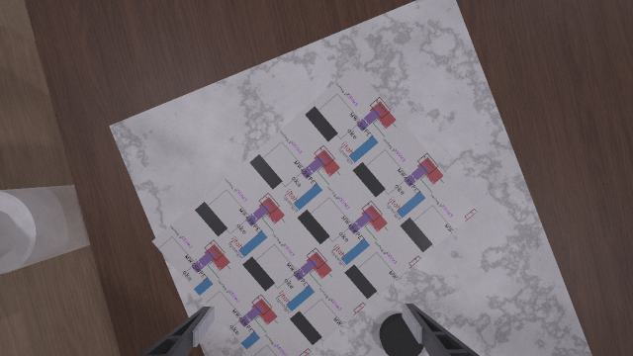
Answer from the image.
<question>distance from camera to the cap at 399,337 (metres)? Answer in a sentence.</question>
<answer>Relative to the camera, the cap at 399,337 sits at a depth of 0.348 metres.</answer>
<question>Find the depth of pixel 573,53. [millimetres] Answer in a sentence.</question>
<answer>Looking through the camera, pixel 573,53 is about 351 millimetres away.</answer>
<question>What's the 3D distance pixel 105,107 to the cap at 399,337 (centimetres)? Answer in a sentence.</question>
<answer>The Euclidean distance from pixel 105,107 to the cap at 399,337 measures 40.9 centimetres.</answer>
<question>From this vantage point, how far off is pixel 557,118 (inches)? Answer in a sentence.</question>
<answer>Seen from the camera, pixel 557,118 lies at a depth of 13.9 inches.</answer>
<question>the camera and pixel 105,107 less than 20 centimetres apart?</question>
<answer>No</answer>
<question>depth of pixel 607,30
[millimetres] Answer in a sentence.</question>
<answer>Along the camera's viewing axis, pixel 607,30 is 350 millimetres out.</answer>
